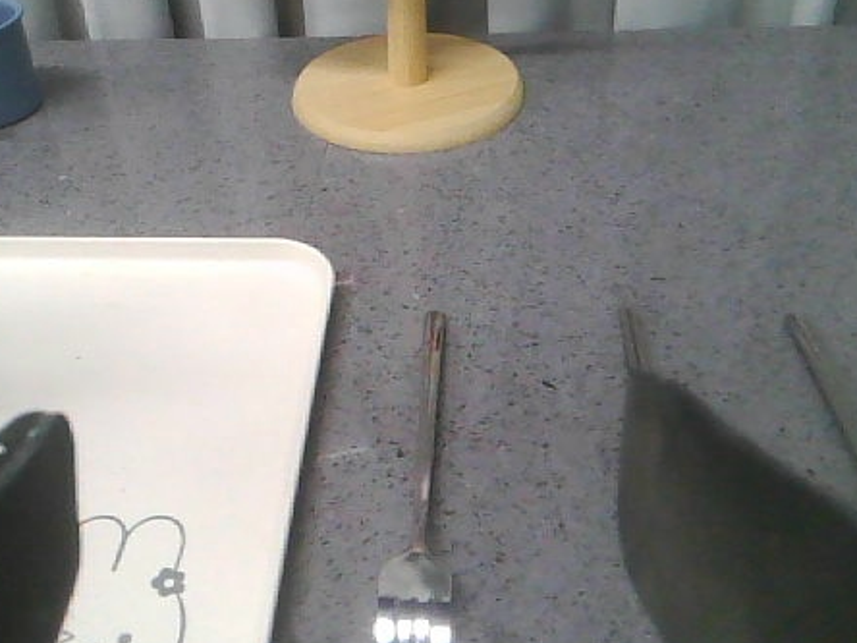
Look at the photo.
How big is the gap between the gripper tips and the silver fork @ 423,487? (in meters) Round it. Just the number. 0.25
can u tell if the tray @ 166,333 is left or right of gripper left
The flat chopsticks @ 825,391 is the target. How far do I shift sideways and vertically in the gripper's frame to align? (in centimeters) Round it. 19 to the right, 13 down
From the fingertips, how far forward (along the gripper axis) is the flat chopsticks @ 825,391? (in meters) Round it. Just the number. 0.24
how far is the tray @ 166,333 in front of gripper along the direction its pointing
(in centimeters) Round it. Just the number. 29
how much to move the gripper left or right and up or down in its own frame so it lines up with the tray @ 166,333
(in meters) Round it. 0.08 to the left, 0.13 down
